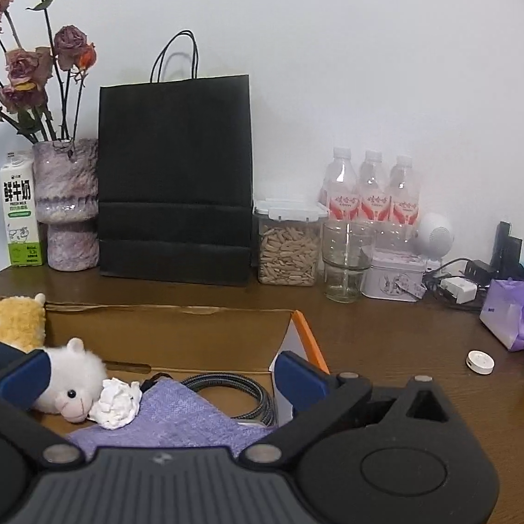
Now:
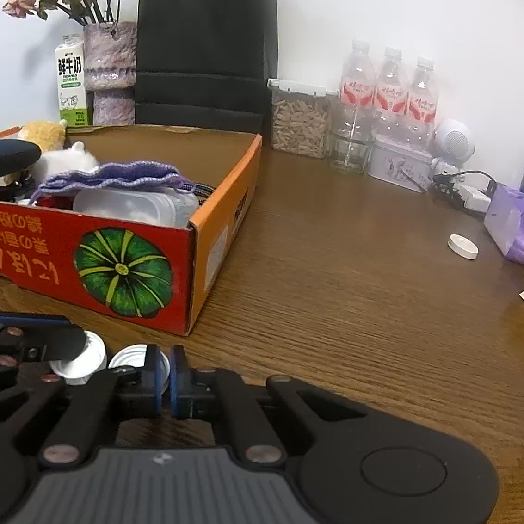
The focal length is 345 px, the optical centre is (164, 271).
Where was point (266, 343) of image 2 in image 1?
out of view
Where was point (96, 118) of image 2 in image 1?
[52, 256]
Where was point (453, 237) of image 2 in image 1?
[470, 356]
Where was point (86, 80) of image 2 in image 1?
[39, 211]
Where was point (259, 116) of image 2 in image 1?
[247, 250]
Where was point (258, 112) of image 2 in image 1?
[245, 245]
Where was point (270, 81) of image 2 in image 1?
[256, 209]
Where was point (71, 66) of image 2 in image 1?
[19, 191]
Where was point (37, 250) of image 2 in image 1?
out of view
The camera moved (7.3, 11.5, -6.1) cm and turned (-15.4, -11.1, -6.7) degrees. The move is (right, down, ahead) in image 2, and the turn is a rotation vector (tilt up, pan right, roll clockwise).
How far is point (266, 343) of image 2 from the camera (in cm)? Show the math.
Match in image 1: out of view, so can't triangulate
Estimated depth ≈ 19.3 cm
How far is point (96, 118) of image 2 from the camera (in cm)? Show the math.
Match in image 1: (52, 256)
Lens distortion: too large to triangulate
Estimated depth ≈ 68.9 cm
